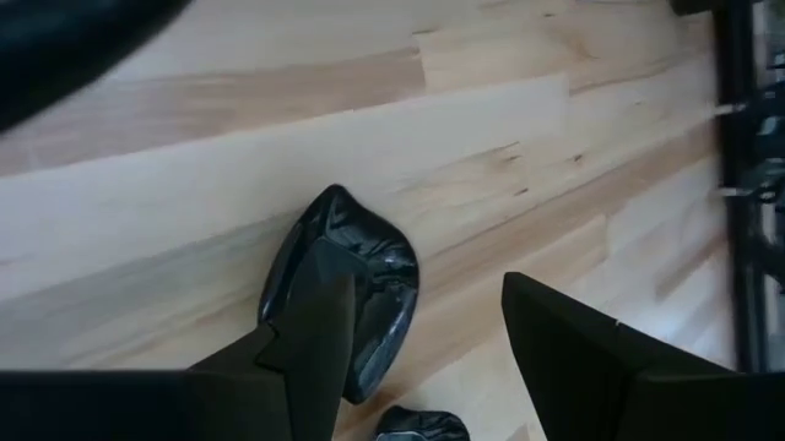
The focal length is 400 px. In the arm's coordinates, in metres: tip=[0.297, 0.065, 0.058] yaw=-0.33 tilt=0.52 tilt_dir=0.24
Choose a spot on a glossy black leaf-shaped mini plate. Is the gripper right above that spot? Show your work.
Glossy black leaf-shaped mini plate: at (341, 240)
Where the gripper would land: (329, 249)
Error right in the image ≈ 0.006 m
Error up in the image ≈ 0.004 m
Image right, in the arm's axes = (cos(yaw), sin(yaw)) = (cos(-0.33), sin(-0.33)) = (0.946, -0.324)
Image up, in the arm's axes = (-sin(yaw), cos(yaw)) = (0.324, 0.946)
Move = error right * image right + error up * image up = 0.006 * (0.946, -0.324) + 0.004 * (0.324, 0.946) = (0.007, 0.002) m
New position = tip + move = (0.297, 0.065) + (0.007, 0.002) = (0.304, 0.067) m
Length of the move = sqrt(0.007^2 + 0.002^2) = 0.007 m
Lined up (within 0.02 m)? 0.007 < 0.02, so yes
